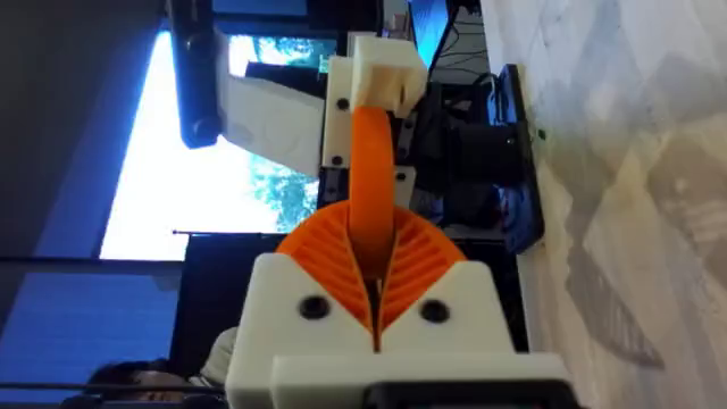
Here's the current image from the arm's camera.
- What's the distance to the point at (609,198) from the camera position? Answer in a sentence.
- Looking through the camera, the point at (609,198) is about 0.9 feet away.
- Is the point at (295,147) or the point at (66,167) the nearer one? Answer in a sentence.
- Between the point at (295,147) and the point at (66,167), the one closer to the camera is the point at (295,147).
- Find the depth of the point at (88,224). Answer in a sentence.
- The distance between the lens and the point at (88,224) is 8.0 feet.
- Of the point at (75,138) and the point at (107,325), which sits deeper in the scene? Answer in a sentence.
- Of the point at (75,138) and the point at (107,325), the one farther from the camera is the point at (75,138).
- How far does the point at (58,328) lie from the point of view of this shot? Answer in a sentence.
- The estimated depth of the point at (58,328) from the camera is 7.2 feet.
- What is the direct line distance between the point at (107,325) and the point at (75,138)? Answer in a sentence.
- The direct distance between the point at (107,325) and the point at (75,138) works out to 4.0 feet.
